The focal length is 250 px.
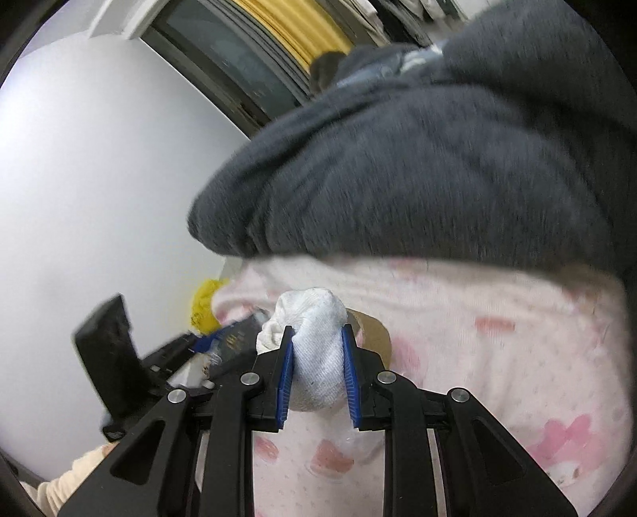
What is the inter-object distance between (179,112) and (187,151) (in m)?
0.440

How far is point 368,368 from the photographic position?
3.35 inches

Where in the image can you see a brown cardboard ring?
(374, 334)

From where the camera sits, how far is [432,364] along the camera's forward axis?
0.457ft

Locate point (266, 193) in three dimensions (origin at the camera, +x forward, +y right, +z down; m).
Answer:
(0.292, -0.064, -0.094)

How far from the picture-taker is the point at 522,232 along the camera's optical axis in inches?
4.29

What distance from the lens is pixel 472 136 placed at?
13.5cm

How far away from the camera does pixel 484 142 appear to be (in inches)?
5.03

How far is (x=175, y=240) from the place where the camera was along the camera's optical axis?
1231mm

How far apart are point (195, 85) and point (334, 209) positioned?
254.1 centimetres

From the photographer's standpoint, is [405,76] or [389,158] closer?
[389,158]

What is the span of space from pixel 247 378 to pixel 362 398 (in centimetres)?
4.0

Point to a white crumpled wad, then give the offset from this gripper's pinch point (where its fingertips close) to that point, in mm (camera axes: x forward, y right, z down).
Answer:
[311,310], offset (-16, -4, -17)

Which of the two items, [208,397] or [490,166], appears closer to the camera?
[208,397]

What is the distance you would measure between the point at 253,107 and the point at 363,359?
2487 mm

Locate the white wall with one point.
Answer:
(100, 179)

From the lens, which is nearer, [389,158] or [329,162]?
[389,158]

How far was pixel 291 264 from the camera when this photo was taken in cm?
30.9

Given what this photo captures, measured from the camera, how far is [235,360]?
0.185 meters

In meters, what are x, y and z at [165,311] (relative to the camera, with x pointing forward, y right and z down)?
(1.059, -0.776, 0.218)
